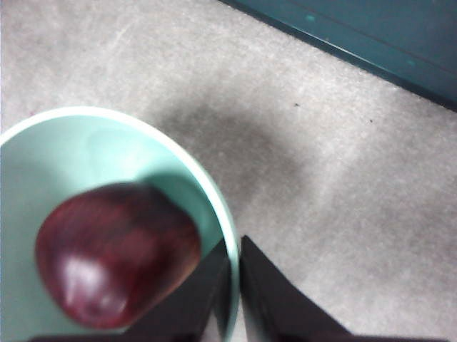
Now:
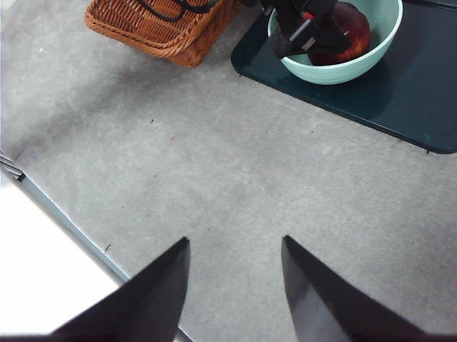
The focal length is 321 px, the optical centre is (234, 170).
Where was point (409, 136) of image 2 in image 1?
out of view
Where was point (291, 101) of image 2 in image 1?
[252, 31]
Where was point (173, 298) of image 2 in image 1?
on the gripper
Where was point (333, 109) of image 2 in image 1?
[341, 53]
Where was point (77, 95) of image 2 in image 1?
out of view
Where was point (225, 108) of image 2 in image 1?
[120, 49]
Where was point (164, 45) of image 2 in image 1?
out of view
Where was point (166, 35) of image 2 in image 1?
out of view
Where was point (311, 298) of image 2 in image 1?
on the gripper
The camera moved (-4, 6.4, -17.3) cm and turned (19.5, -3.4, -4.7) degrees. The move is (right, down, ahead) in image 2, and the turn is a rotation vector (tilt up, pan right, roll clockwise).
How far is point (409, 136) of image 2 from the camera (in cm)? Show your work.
In image 1: out of view, so can't triangulate
Depth ≈ 28.9 cm
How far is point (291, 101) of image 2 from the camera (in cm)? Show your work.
In image 1: (252, 31)
Lens distortion: small
Corrected for the turn = (252, 31) rotated by (-19.5, 3.4, 4.7) degrees = (275, 150)
Parallax in y = 150 - 101 = 49 px
Pixels from centre = 150 - 170 = -20 px
Depth = (focal length * move down - pixels from centre * move ahead) / parallax = (321 * 6.4 - (-20) * (-17.3)) / 49 = (2054.4 - 346) / 49 = 1708.4 / 49 = 34.9 cm
